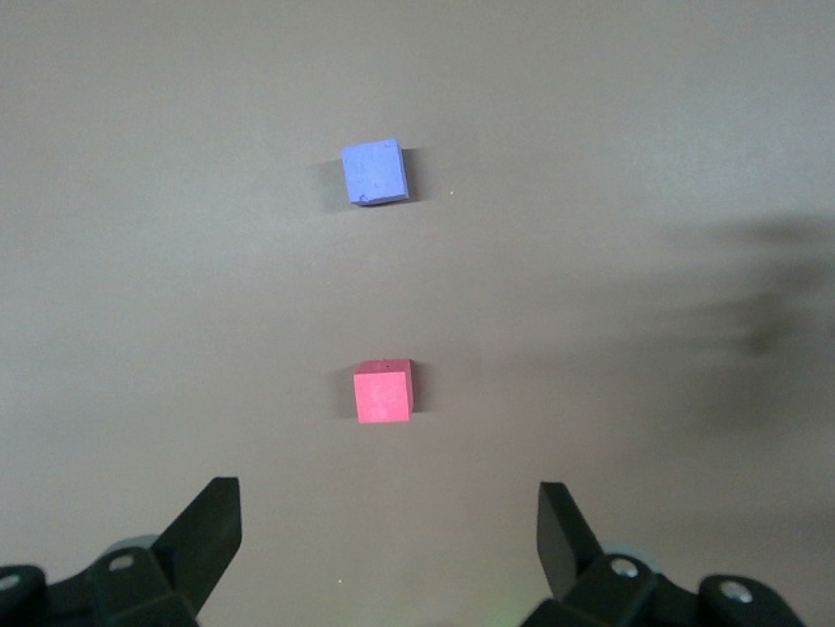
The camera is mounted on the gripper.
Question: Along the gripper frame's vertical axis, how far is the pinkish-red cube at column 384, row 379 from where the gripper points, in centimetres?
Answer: 4.1 down

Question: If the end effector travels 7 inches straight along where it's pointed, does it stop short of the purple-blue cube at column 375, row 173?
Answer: yes

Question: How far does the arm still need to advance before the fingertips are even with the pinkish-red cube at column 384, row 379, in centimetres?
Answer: 40.2

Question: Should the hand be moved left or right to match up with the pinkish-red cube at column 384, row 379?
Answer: left

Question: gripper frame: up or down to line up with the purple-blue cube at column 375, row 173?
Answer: up

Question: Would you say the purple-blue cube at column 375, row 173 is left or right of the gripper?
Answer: left

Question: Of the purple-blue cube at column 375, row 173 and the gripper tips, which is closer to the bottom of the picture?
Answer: the gripper tips

